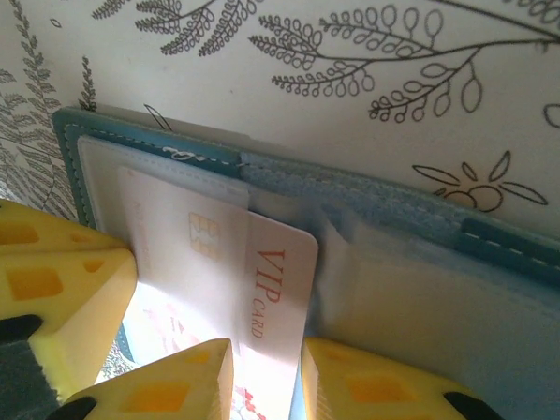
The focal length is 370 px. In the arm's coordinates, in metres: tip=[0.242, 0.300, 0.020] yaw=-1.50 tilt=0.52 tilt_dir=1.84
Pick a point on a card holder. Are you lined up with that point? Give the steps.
Card holder: pixel (488, 332)
Where the gripper would land: (270, 349)
Error right in the picture ≈ 0.043 m
Error up in the picture ≈ 0.026 m
Picture right, in the arm's axes = (cos(yaw), sin(yaw)) = (cos(-1.50), sin(-1.50)) = (0.071, -0.997)
Picture up, in the arm's axes = (-sin(yaw), cos(yaw)) = (0.997, 0.071)
Move = error right * picture right + error up * picture up = 0.043 * (0.071, -0.997) + 0.026 * (0.997, 0.071) = (0.029, -0.041) m
Target = tip + move = (0.242, 0.300) + (0.029, -0.041) = (0.271, 0.259) m
Distance to move = sqrt(0.029^2 + (-0.041)^2) = 0.050 m
Lined up (within 0.02 m)? 0.050 >= 0.02, so no
